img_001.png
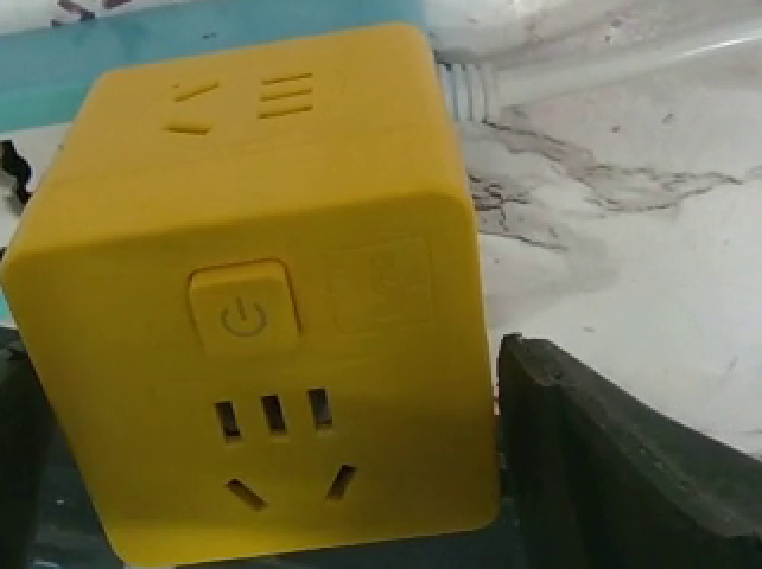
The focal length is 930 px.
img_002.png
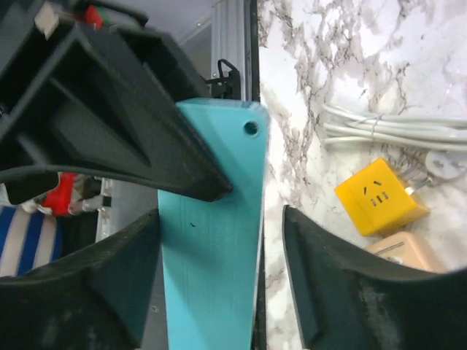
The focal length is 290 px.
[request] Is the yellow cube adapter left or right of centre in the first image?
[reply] left
